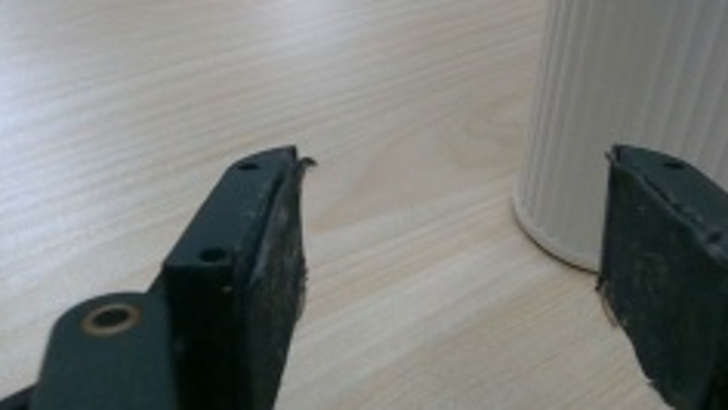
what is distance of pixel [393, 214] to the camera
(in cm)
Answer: 21.2 cm
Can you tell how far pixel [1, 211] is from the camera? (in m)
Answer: 0.209 m
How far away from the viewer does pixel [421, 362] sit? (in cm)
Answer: 16.7 cm
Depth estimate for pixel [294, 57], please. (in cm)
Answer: 29.7 cm
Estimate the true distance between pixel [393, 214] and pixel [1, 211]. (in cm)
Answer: 11.9 cm
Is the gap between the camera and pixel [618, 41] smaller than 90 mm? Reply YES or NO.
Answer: NO
